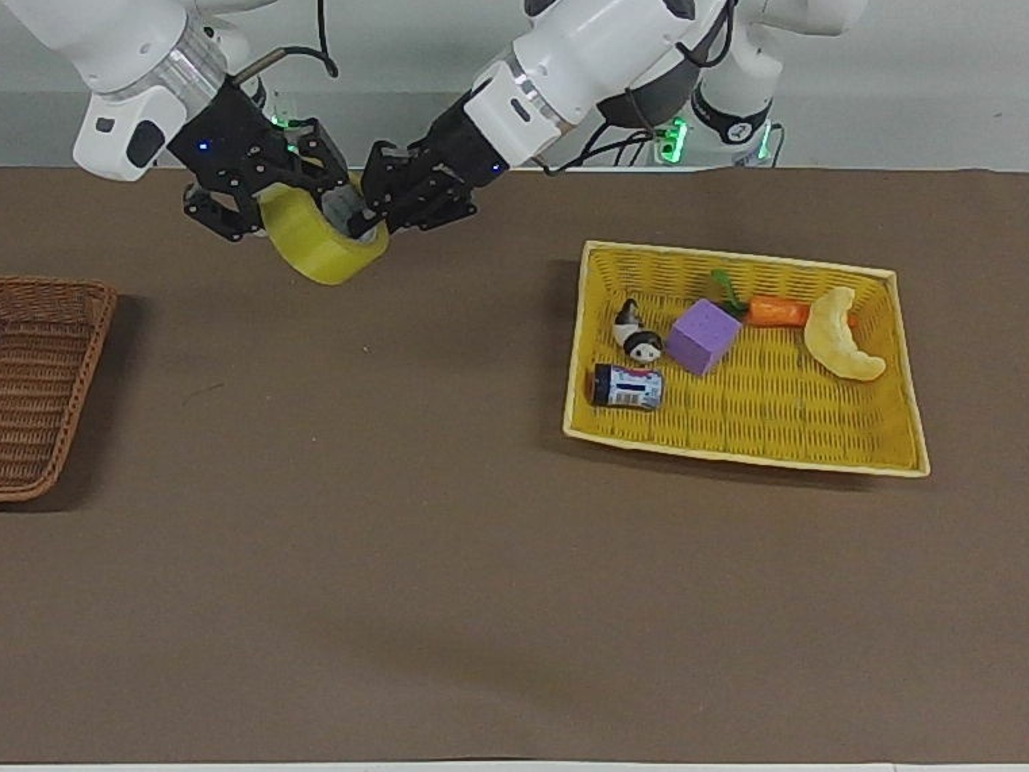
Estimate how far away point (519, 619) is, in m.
0.858
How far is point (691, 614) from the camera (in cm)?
86.2
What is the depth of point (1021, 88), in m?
1.935
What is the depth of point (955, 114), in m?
2.001
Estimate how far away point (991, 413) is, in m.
1.012
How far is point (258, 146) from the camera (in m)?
0.659
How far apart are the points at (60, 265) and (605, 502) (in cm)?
78.9
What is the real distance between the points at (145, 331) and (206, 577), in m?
0.348
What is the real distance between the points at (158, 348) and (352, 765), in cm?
54.7
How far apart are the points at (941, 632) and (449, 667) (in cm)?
50.9
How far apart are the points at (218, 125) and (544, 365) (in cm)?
55.3
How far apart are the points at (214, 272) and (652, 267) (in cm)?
58.7
